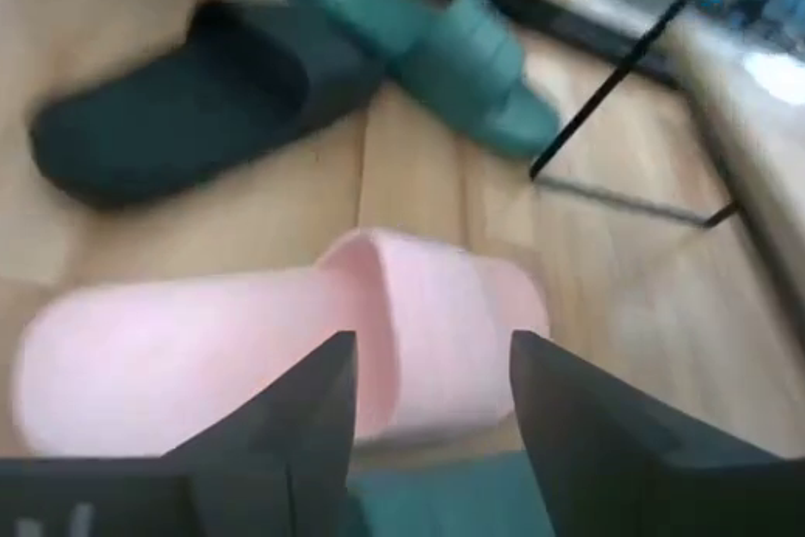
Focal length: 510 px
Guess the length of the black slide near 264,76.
185 mm
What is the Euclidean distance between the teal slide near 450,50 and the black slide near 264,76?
144 mm
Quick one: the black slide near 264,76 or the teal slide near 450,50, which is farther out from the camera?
the teal slide
